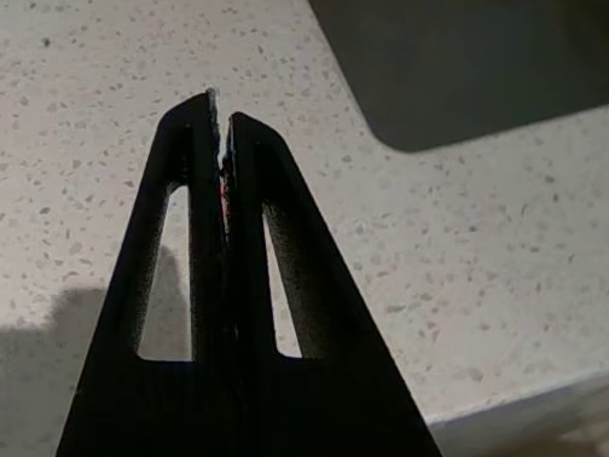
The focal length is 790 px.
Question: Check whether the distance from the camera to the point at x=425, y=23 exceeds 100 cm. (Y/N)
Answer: N

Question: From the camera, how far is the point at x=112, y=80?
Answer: approximately 31.3 cm

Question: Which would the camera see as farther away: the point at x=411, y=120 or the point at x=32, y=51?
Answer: the point at x=411, y=120

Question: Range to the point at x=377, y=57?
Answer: approximately 62.6 cm

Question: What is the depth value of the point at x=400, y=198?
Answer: approximately 31.6 cm

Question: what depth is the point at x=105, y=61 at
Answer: approximately 31.6 cm

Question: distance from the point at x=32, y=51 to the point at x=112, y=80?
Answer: approximately 3.7 cm

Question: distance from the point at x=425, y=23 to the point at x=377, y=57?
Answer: approximately 5.5 cm

